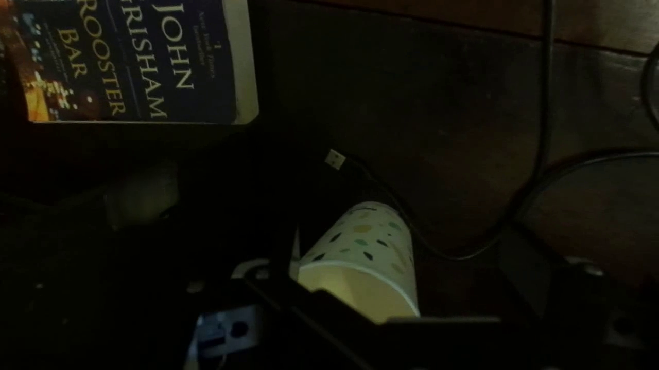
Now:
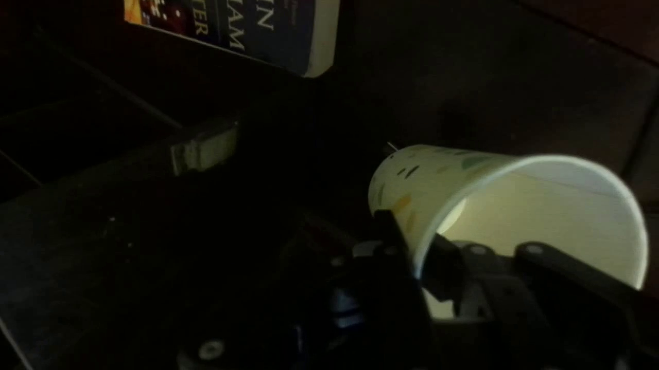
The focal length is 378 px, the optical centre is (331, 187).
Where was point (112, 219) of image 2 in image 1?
[39, 285]
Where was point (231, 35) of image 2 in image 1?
[151, 105]
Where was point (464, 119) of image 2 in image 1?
[393, 130]
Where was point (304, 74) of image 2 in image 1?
[233, 122]
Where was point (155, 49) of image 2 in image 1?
[67, 150]
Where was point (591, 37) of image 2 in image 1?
[474, 31]
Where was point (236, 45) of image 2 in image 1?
[157, 115]
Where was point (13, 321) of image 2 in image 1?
out of view
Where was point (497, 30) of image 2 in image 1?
[397, 45]
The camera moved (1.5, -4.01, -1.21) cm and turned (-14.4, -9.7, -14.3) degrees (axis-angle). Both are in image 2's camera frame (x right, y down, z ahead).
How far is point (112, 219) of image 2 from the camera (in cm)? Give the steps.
Same point in image 1: (39, 285)
Lens distortion: small
With the camera's turn undone = (39, 285) rotated by (14.4, 9.7, 14.3) degrees = (130, 125)
Disparity in y = 125 − 219 = -94 px
Pixels from centre = 125 − 187 = -62 px
Depth = (focal length × move down − pixels from centre × move ahead) ÷ disparity = (378 × (-4.01) − (-62) × (-1.21)) ÷ (-94) = (-1515.78 − 75.02) ÷ (-94) = -1590.8 ÷ (-94) = 16.9 cm
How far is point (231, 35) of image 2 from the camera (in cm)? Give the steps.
Same point in image 1: (151, 105)
Lens distortion: small
With the camera's turn undone = (151, 105) rotated by (14.4, 9.7, 14.3) degrees = (248, -31)
Disparity in y = -31 − 35 = -66 px
Pixels from centre = -31 − 187 = -218 px
Depth = (focal length × move down − pixels from centre × move ahead) ÷ disparity = (378 × (-4.01) − (-218) × (-1.21)) ÷ (-66) = (-1515.78 − 263.78) ÷ (-66) = -1779.56 ÷ (-66) = 27.0 cm
